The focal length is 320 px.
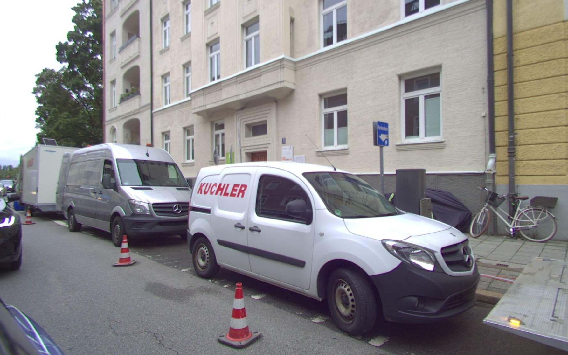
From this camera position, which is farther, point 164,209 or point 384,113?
point 384,113

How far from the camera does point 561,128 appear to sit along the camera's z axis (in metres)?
6.74

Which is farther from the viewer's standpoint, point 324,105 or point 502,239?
point 324,105

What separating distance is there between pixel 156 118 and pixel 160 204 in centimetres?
1524

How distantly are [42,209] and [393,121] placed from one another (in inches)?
520

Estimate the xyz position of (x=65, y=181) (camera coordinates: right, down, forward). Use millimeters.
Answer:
(-7378, 119, 10756)

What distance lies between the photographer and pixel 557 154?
6777 millimetres

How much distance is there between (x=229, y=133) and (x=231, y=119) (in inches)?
26.3

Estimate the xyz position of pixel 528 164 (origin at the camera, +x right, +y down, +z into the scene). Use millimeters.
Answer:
(5539, -280, 7149)

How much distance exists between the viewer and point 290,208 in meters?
3.93

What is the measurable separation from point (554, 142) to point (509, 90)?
150cm

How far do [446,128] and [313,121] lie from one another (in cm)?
460

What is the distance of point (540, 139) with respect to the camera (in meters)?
6.97

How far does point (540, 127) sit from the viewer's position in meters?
7.00

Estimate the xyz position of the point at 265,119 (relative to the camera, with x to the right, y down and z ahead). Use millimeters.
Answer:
(-788, -2374, 13400)

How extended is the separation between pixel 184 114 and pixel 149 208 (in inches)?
481

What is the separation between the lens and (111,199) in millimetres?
7639

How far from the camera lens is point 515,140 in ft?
23.8

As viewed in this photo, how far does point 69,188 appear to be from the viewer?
10101mm

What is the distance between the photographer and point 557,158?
22.3ft

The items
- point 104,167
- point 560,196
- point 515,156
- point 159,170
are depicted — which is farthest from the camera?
point 159,170

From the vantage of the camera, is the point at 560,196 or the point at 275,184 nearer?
the point at 275,184

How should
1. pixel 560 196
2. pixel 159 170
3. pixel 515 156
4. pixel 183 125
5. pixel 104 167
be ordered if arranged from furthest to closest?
pixel 183 125
pixel 159 170
pixel 104 167
pixel 515 156
pixel 560 196
